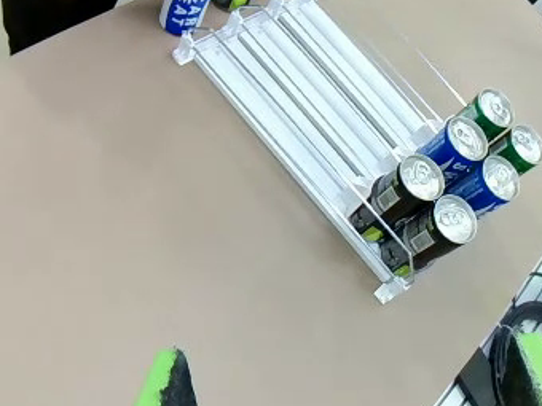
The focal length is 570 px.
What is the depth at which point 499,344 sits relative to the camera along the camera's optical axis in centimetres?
82.8

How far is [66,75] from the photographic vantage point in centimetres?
61.6

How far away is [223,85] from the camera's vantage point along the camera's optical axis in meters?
0.671

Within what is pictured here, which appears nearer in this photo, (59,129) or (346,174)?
(59,129)

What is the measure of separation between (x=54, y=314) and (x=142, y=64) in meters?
0.307

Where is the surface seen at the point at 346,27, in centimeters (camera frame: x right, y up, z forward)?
(10.5, 25.1, 78.9)

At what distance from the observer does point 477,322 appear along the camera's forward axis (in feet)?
2.187

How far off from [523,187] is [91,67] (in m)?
0.612

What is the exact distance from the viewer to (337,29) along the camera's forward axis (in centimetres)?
77.6

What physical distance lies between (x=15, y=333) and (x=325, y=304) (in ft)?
1.053

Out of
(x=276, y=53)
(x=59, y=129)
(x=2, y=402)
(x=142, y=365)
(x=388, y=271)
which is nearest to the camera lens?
(x=2, y=402)

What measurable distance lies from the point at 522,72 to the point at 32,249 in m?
0.801

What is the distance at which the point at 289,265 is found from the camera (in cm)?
61.4

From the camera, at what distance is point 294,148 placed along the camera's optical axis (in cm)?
67.0

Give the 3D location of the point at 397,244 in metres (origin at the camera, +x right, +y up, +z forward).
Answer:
(0.135, -0.044, 0.602)

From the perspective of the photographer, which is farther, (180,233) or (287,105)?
(287,105)

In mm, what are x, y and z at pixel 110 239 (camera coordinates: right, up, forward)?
(-161, -36, 561)

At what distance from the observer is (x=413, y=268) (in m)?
0.605

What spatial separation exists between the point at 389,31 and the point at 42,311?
0.615 meters

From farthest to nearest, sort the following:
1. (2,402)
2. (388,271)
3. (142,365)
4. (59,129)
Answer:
(388,271), (59,129), (142,365), (2,402)

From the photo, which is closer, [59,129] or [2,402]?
[2,402]

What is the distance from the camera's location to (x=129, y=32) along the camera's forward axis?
66.7 centimetres

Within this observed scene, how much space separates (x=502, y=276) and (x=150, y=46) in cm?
53.5
